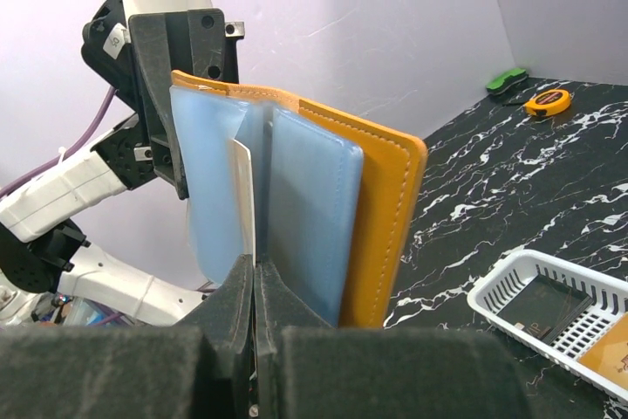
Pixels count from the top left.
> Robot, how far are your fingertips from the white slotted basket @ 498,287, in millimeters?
435 millimeters away.
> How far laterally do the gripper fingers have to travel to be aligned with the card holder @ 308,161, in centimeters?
Roughly 1.9 centimeters right for the card holder @ 308,161.
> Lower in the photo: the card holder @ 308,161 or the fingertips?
The fingertips are lower in the photo.
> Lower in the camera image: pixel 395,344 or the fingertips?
Pixel 395,344 is lower in the camera image.
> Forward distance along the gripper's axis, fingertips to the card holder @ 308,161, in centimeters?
About 1.4 centimeters.
